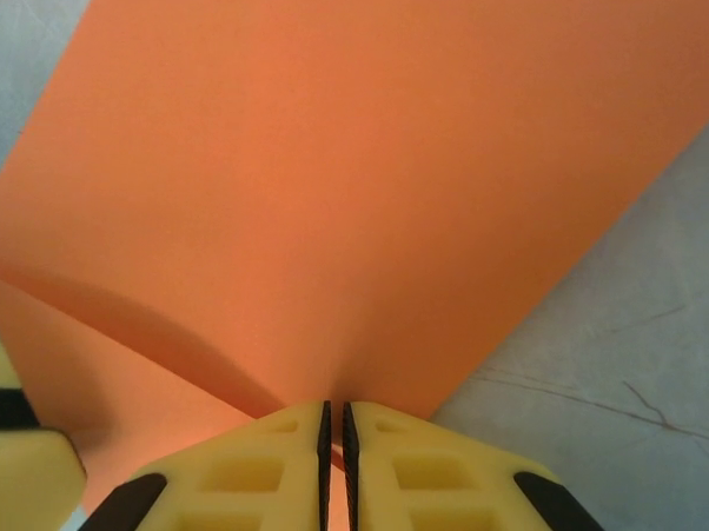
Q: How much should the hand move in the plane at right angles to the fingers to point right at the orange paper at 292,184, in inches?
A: Left 0 inches and up 2 inches
